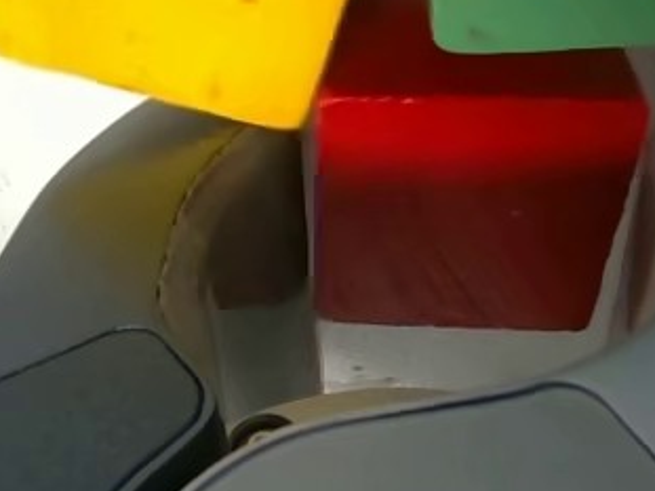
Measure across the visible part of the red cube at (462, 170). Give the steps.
Actual size ≈ 4.0 cm
Opposite edges: (314, 125), (620, 218)
Size in the image = √((620 − 314)² + (218 − 125)²) = 320 px
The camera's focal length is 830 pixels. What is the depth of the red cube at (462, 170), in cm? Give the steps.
Depth = focal length × actual size ÷ size in the image = 830 × 4.0 ÷ 320 = 10.4 cm
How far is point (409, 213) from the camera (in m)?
0.105
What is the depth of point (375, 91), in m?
0.098
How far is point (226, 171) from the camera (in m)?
0.097
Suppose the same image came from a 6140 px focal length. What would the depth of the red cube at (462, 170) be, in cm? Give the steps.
Depth = focal length × actual size ÷ size in the image = 6140 × 4.0 ÷ 320 = 76.8 cm
